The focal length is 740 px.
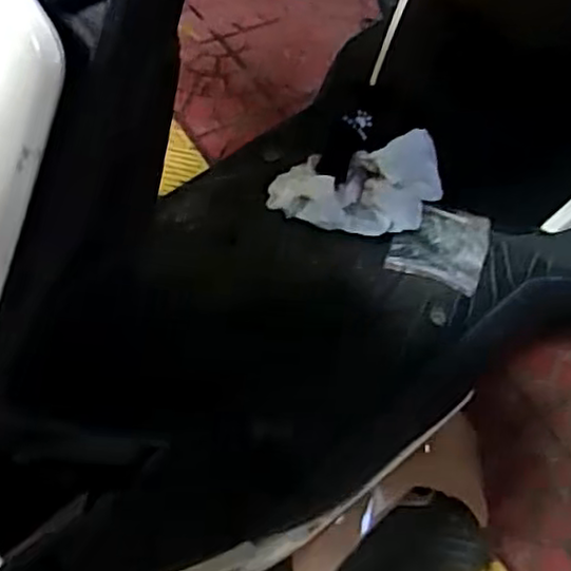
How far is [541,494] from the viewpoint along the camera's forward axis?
106.7 cm

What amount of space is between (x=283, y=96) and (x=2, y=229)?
1.337 metres

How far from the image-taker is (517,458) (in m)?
1.093

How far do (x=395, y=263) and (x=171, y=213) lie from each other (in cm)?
25.4

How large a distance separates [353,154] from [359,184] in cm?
3.3

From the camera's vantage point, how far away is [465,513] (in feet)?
3.263

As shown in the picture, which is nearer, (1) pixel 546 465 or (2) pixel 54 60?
(2) pixel 54 60

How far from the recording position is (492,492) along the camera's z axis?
1.061 meters

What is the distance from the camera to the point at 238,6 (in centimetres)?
157.9

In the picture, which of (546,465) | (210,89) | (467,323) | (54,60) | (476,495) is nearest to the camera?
(54,60)

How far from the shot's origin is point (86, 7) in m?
0.218

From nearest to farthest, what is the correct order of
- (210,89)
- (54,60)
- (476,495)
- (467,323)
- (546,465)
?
(54,60) → (467,323) → (476,495) → (546,465) → (210,89)

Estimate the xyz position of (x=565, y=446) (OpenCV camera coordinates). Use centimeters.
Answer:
(41.2, 23.7, 110.6)

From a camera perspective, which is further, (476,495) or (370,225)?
(476,495)

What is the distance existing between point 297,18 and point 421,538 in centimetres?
113.5

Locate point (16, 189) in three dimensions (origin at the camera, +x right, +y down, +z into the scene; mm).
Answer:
(-69, -25, 191)

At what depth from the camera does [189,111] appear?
4.508 ft

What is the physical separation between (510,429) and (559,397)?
0.328 ft

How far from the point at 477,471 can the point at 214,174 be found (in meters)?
0.504

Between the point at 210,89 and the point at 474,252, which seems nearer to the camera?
the point at 474,252

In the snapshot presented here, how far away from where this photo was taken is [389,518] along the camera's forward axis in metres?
0.952

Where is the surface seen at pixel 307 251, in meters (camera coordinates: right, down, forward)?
(0.024, -0.037, 0.797)

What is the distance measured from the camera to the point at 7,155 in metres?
0.185
